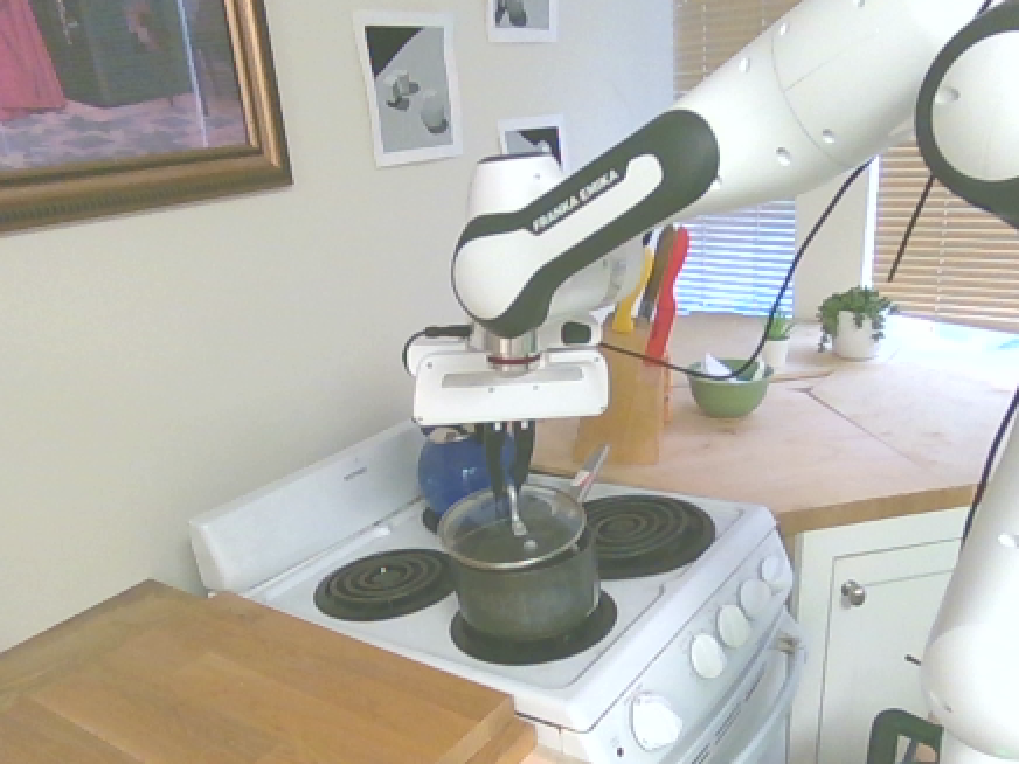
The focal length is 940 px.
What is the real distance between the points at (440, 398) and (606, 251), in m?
0.286
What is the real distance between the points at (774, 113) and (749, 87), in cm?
2.5
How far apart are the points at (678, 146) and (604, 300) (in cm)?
19.5
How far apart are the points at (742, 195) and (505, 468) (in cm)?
41.1
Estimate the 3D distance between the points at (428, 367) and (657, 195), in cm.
33.0
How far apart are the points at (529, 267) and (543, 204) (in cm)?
4.8
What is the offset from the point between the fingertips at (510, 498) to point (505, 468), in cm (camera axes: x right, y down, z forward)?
-0.4, -3.1, -3.0
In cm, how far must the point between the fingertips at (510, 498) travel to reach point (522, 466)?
4.6
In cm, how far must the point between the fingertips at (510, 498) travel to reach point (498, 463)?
5.1
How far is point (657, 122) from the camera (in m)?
0.632
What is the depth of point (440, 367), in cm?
90.6
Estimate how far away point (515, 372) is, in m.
0.926
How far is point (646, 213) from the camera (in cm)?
65.2
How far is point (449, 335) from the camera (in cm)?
90.7
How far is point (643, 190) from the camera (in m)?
0.647
